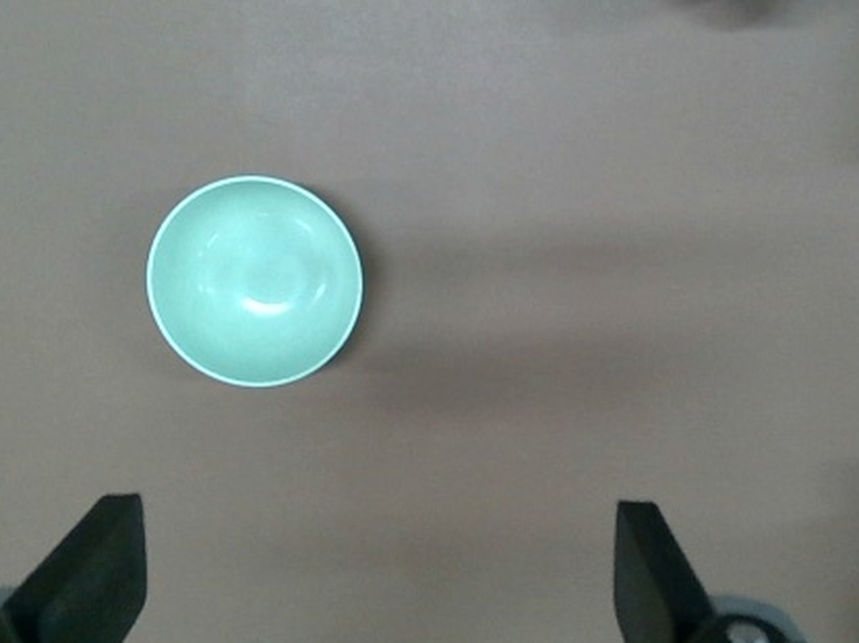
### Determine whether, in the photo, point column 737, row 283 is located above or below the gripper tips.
above

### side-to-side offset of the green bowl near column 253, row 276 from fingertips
11.3 centimeters left

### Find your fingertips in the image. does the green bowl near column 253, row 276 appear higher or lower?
higher

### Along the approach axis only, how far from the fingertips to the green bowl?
about 38.8 centimeters

